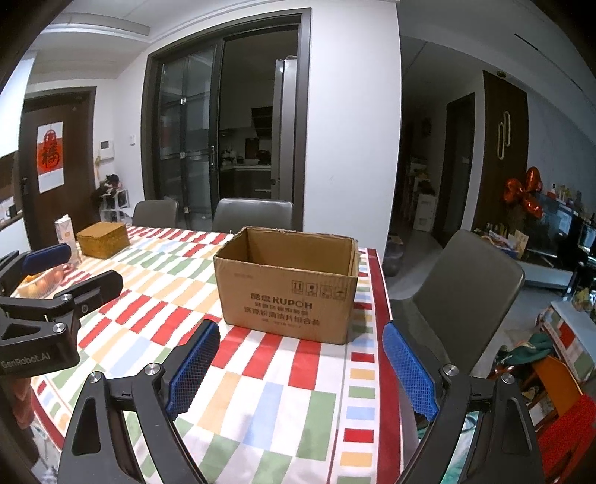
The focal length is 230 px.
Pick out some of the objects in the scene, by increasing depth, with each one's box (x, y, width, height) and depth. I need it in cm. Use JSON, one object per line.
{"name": "checkered tablecloth", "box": [32, 227, 369, 257], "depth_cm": 26.8}
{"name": "brown cardboard box", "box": [214, 227, 145, 117], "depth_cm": 33.8}
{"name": "gray chair", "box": [390, 230, 135, 144], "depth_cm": 60.0}
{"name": "gray chair", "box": [212, 198, 81, 35], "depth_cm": 95.4}
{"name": "gray chair", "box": [132, 200, 46, 28], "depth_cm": 95.9}

